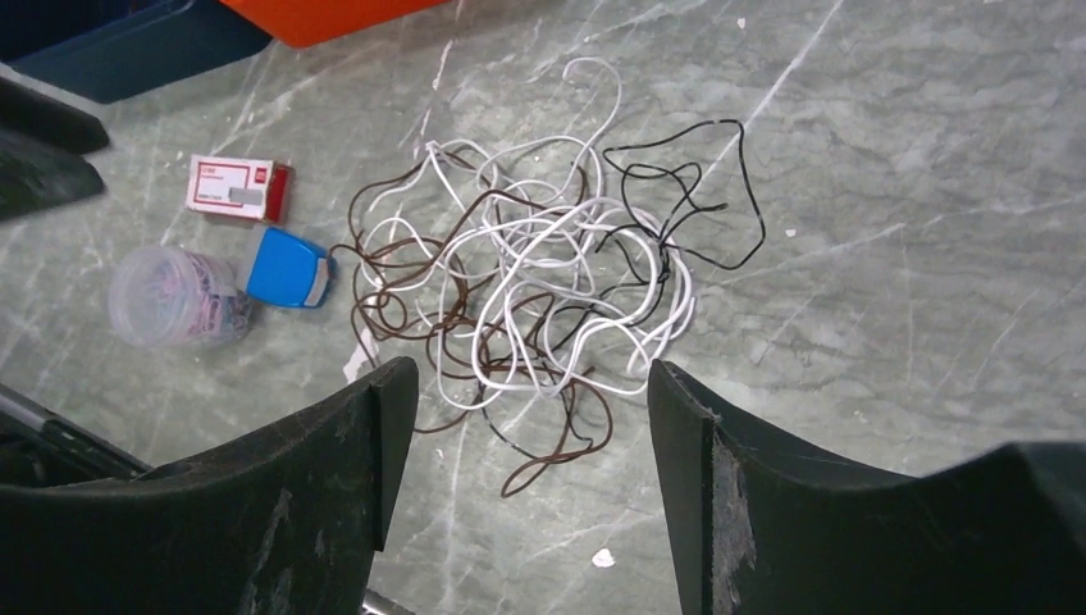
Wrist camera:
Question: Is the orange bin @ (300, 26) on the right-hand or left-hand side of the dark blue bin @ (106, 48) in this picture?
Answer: Right

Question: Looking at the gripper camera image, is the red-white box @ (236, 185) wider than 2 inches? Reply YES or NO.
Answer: NO

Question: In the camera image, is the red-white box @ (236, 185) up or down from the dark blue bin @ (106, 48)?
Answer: Down

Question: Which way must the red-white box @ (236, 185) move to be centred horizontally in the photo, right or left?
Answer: Right

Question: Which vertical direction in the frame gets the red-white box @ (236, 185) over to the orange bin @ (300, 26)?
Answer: Up

